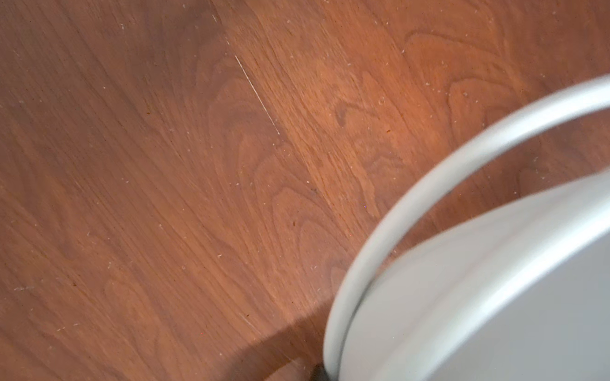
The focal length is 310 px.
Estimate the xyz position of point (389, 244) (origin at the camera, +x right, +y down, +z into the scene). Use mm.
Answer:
(23, 14, 82)

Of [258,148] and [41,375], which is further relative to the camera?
[41,375]

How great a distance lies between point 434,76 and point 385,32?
4.1 centimetres

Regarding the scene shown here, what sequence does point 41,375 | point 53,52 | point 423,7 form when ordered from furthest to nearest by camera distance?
point 41,375
point 53,52
point 423,7

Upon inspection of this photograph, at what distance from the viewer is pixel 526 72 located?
0.194 meters

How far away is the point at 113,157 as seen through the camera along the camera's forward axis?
0.221 meters

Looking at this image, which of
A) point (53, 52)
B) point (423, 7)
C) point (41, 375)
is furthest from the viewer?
point (41, 375)

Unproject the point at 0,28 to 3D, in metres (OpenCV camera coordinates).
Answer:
(-0.183, -0.092, 0.215)

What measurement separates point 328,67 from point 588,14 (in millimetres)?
174

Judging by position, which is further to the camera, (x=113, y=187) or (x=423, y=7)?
(x=113, y=187)

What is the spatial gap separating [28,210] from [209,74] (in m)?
0.148

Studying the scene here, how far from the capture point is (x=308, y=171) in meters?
0.213

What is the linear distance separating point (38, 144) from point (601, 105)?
285 millimetres

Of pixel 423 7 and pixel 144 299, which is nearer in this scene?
pixel 423 7

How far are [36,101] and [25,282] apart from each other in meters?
0.115

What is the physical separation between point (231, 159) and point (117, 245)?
0.315 ft

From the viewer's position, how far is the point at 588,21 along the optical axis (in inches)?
7.37

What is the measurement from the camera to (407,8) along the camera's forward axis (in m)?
0.195

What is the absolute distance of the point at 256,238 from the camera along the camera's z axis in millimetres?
221

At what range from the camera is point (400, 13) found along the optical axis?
19.6 centimetres

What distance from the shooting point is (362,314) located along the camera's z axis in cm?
8.4

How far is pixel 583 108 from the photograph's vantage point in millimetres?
64

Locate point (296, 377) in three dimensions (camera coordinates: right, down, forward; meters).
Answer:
(-0.005, 0.130, 0.233)
